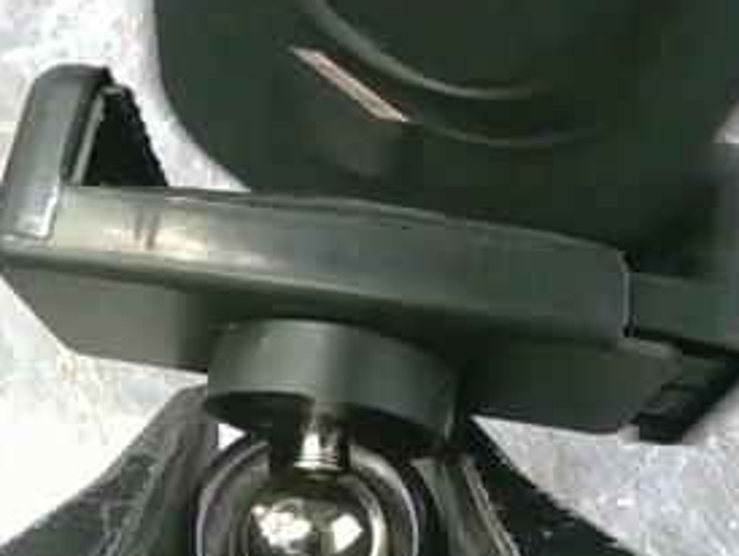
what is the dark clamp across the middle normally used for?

holding a phone in place

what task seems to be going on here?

it's hard to tell, since nothing is clearly being moved or handled in this view.

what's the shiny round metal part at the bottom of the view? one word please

ball

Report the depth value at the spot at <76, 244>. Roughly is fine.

The spot at <76, 244> sits about 0.10 m away.

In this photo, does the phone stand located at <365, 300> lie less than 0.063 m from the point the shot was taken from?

no

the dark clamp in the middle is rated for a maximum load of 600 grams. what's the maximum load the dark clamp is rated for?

it's rated for a maximum load of 600 grams.

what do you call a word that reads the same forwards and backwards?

a palindrome

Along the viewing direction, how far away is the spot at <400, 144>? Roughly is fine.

The depth is 0.13 m.

